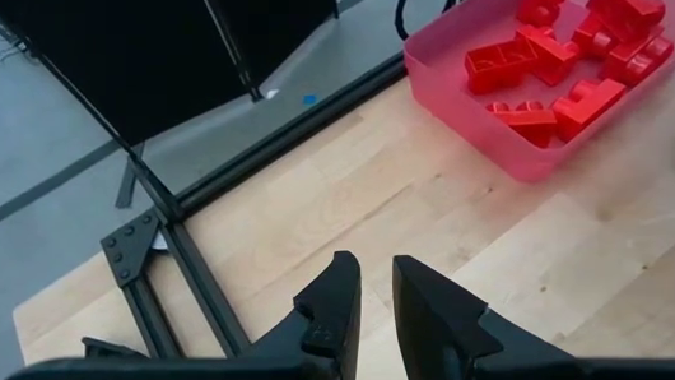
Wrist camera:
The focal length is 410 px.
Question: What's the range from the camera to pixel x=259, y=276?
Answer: 39.9 centimeters or so.

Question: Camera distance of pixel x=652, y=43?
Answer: 42.0 centimeters or so.

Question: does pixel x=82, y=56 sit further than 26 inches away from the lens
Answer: Yep.

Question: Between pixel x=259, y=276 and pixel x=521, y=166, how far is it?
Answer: They're about 26.7 centimeters apart.

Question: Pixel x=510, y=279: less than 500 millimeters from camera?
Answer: Yep.

